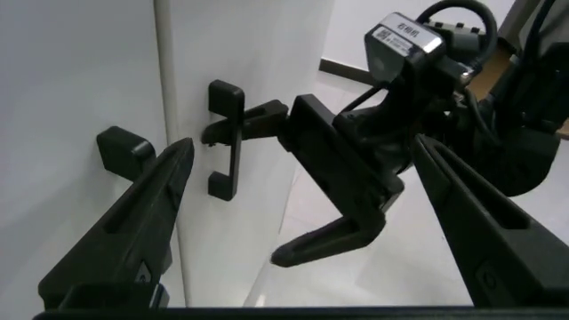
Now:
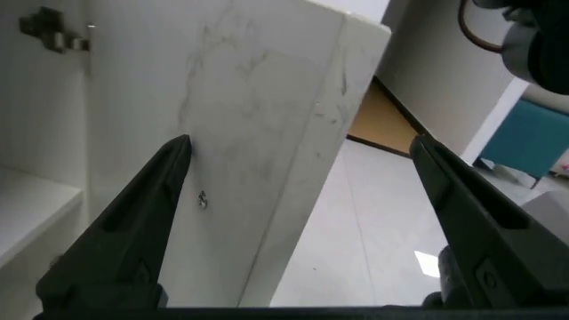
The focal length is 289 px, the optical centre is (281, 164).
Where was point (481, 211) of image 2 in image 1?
on the gripper
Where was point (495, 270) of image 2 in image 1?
on the gripper
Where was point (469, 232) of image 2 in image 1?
on the gripper
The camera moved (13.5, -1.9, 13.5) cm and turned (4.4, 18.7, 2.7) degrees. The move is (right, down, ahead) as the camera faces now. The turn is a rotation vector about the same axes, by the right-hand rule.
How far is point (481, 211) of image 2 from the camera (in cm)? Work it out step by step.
Same point in image 1: it moves with the camera, so can't triangulate
Estimated depth ≈ 8.1 cm
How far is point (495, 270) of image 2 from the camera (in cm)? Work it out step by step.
Same point in image 1: it moves with the camera, so can't triangulate
Estimated depth ≈ 7.5 cm
